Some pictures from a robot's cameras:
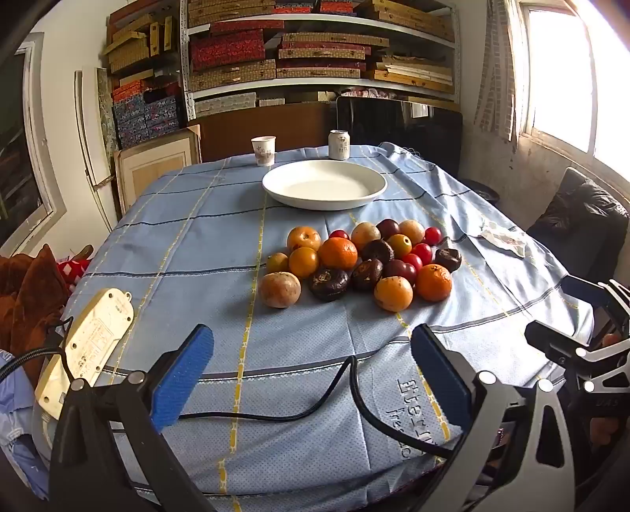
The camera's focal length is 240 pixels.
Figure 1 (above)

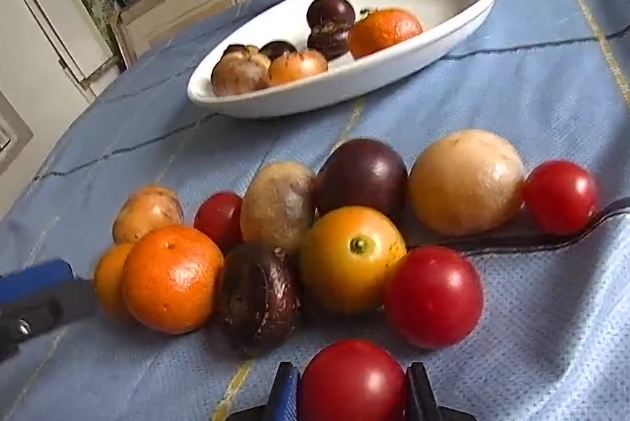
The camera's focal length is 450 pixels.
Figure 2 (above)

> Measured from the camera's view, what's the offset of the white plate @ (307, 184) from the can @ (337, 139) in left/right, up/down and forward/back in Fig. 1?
8.9 cm left; 18.7 cm down; 12.6 cm back
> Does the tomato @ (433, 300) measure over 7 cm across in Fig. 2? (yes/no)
no
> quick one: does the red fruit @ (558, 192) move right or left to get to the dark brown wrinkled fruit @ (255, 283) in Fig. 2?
left
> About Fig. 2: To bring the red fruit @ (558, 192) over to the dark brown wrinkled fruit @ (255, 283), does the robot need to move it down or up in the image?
down
